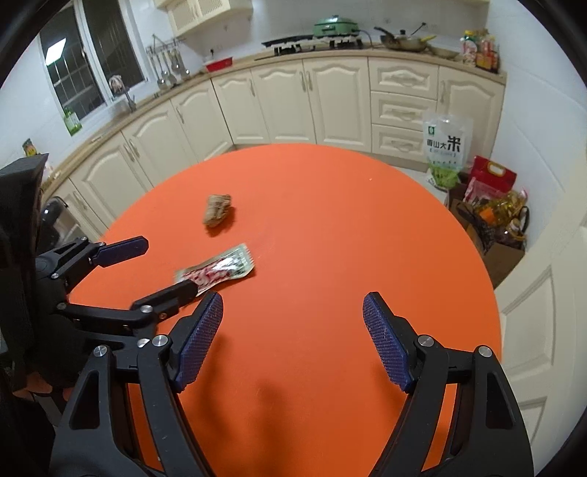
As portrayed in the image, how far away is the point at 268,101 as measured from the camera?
1.278 metres

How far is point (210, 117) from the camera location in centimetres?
141.6

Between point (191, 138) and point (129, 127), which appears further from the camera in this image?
point (191, 138)

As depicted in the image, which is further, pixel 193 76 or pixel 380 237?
pixel 193 76

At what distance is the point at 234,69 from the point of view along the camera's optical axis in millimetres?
1177

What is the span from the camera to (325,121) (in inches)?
48.97

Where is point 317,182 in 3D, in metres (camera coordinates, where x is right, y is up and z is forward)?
(0.028, 0.059, 0.244)

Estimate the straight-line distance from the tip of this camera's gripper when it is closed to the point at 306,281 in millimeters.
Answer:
40

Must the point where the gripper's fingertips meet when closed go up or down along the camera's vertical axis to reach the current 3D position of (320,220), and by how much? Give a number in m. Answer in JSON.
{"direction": "up", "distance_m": 0.050}

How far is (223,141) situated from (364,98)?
109.9 centimetres

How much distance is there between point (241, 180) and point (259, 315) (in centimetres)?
18.0

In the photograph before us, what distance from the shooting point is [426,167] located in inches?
44.48

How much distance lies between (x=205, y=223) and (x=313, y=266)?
122 mm

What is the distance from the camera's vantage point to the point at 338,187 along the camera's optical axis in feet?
0.762

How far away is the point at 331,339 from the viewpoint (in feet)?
0.444

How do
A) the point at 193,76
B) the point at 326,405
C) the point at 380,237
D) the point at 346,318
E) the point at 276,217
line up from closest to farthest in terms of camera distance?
the point at 326,405
the point at 346,318
the point at 380,237
the point at 276,217
the point at 193,76

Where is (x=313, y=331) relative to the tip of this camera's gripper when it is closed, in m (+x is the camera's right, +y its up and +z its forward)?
(0.013, -0.027, 0.012)

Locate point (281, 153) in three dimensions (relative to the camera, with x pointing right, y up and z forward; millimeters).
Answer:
(-15, 115, 304)

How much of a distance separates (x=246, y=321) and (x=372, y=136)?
130.9cm

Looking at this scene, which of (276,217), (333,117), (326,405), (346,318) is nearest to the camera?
(326,405)

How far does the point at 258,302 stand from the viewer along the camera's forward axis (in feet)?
0.536

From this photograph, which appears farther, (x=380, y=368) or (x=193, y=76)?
(x=193, y=76)

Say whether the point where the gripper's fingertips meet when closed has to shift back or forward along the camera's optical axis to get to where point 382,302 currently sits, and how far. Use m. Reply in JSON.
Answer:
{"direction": "back", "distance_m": 0.030}

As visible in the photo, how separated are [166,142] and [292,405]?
1491 millimetres

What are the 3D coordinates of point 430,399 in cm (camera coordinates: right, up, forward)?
(4.2, -5.0, 4.6)

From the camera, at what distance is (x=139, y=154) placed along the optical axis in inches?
40.70

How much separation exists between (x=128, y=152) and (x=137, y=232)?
3.608ft
